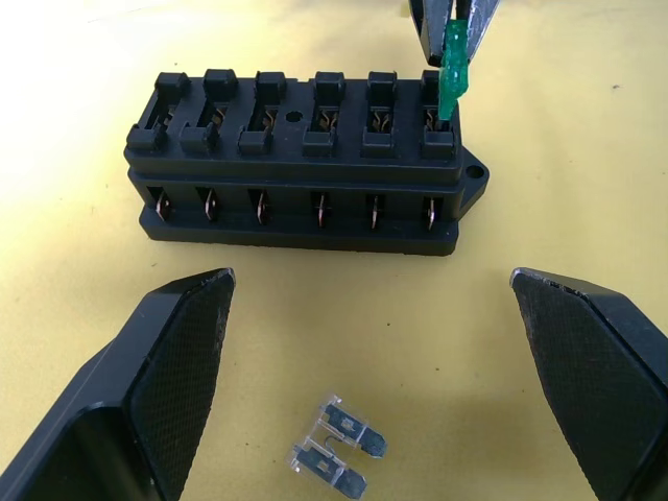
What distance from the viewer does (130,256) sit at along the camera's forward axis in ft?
0.413

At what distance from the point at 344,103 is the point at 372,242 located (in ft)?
0.131

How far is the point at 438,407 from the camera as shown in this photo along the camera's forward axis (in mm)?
98

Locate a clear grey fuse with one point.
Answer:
(346, 423)

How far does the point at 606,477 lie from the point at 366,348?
55mm

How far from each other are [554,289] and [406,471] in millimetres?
50

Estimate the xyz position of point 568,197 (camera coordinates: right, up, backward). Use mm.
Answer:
(72, 16, -127)

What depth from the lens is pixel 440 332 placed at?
0.108 meters

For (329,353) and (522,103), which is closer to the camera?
(329,353)

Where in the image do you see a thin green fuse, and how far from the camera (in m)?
(452, 75), 0.097 m

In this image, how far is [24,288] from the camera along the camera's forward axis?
0.121 m

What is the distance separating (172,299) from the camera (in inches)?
2.92

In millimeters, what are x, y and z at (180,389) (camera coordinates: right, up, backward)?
(-26, -24, -70)

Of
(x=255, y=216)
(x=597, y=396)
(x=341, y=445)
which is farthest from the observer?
(x=255, y=216)

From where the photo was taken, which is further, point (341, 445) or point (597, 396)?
point (341, 445)

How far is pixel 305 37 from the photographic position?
178mm

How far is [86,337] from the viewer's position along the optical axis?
11.2 centimetres

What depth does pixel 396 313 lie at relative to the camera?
0.112 meters

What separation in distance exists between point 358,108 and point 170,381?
85mm
